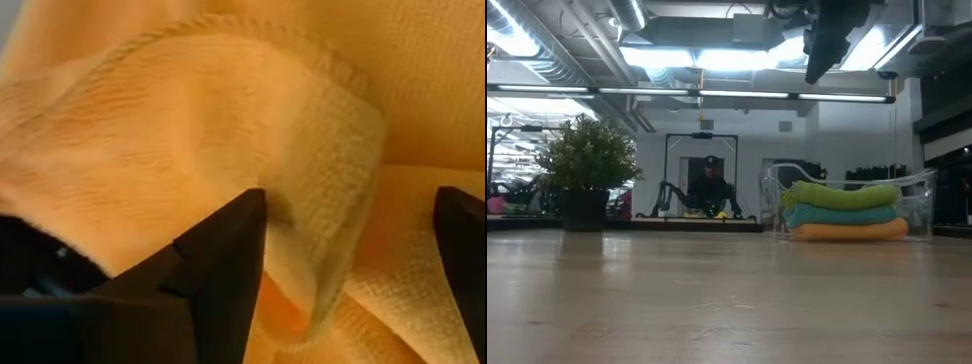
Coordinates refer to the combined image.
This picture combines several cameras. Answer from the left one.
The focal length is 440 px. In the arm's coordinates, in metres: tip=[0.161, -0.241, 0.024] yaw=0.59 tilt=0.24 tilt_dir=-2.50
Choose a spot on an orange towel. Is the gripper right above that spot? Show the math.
Orange towel: pixel (314, 158)
Spot straight below the gripper: (344, 211)
Error right in the picture ≈ -0.007 m
Error up in the picture ≈ 0.014 m
Picture right, in the arm's axes = (cos(yaw), sin(yaw)) = (cos(0.59), sin(0.59)) = (0.831, 0.556)
Picture up, in the arm's axes = (-sin(yaw), cos(yaw)) = (-0.556, 0.831)
Move = error right * picture right + error up * picture up = -0.007 * (0.831, 0.556) + 0.014 * (-0.556, 0.831) = (-0.014, 0.008) m
Goal = tip + move = (0.161, -0.241) + (-0.014, 0.008) = (0.147, -0.233) m
Distance to move = sqrt((-0.014)^2 + 0.008^2) = 0.016 m
Lined up (within 0.02 m)? 0.016 < 0.02, so yes
